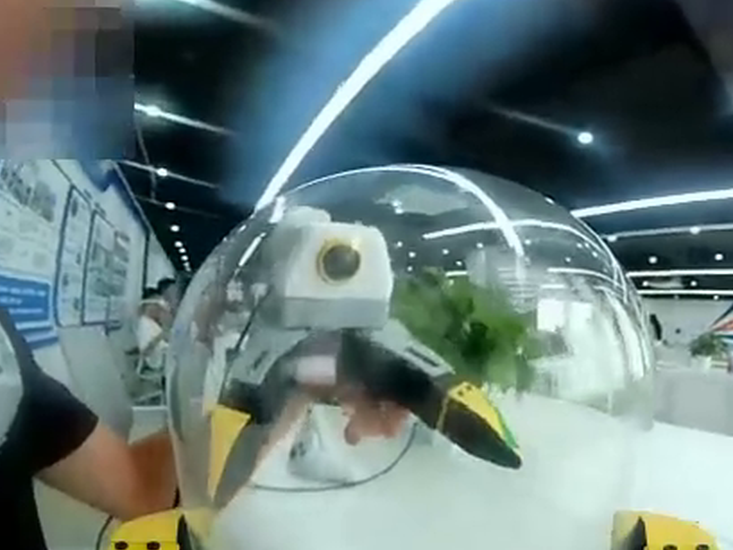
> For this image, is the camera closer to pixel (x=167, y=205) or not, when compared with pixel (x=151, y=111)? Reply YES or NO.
NO.
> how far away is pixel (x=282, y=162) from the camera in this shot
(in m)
3.91 m.
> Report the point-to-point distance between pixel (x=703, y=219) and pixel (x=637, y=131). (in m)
1.91 m.
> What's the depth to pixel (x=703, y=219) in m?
3.15 m.
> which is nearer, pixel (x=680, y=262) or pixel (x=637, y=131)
Pixel (x=637, y=131).
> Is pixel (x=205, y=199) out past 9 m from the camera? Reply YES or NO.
NO.
